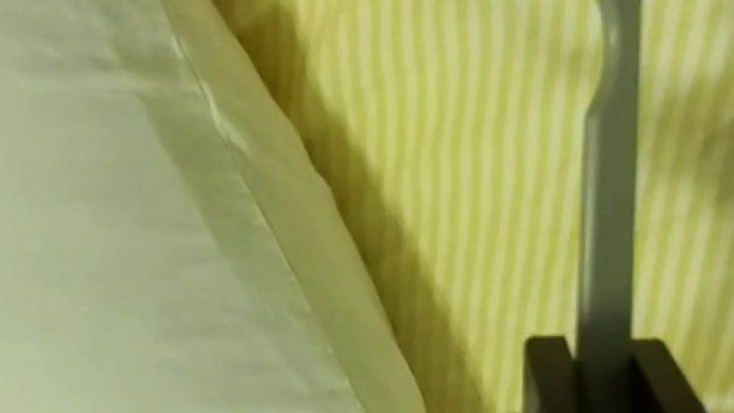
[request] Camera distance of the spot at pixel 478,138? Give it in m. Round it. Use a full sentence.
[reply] The z-distance from the camera to the spot at pixel 478,138 is 0.34 metres.
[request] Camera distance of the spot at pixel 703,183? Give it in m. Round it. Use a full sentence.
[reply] The z-distance from the camera to the spot at pixel 703,183 is 0.30 metres.
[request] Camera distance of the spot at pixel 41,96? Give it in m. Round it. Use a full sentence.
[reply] The z-distance from the camera to the spot at pixel 41,96 is 0.27 metres.
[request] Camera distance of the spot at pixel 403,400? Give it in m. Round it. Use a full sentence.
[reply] The z-distance from the camera to the spot at pixel 403,400 is 0.34 metres.
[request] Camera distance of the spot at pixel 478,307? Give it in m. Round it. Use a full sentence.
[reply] The z-distance from the camera to the spot at pixel 478,307 is 0.37 metres.
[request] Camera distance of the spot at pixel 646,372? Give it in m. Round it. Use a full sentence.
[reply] The z-distance from the camera to the spot at pixel 646,372 is 0.15 metres.
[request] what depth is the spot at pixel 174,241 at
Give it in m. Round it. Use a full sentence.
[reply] From the viewpoint of this photo, the spot at pixel 174,241 is 0.28 metres away.
